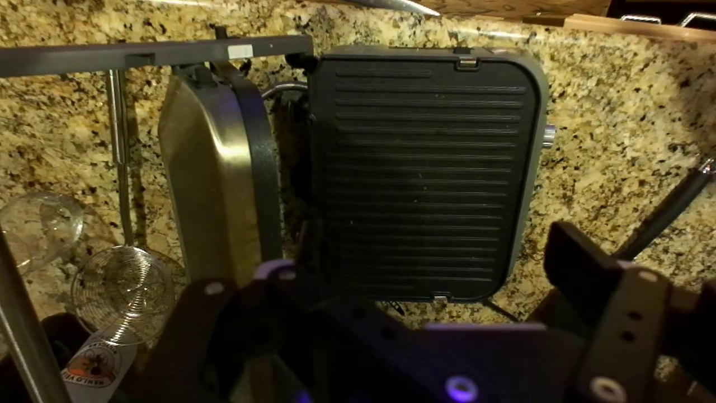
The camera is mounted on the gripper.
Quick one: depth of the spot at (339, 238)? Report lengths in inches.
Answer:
I'd estimate 18.7 inches.
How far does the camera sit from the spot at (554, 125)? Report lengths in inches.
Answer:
Estimated at 20.3 inches.
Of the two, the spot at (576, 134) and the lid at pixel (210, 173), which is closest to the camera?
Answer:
Pretty sure it's the lid at pixel (210, 173).
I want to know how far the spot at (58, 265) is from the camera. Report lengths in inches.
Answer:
The spot at (58, 265) sits about 23.6 inches away.
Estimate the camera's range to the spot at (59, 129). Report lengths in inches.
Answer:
Estimated at 20.3 inches.
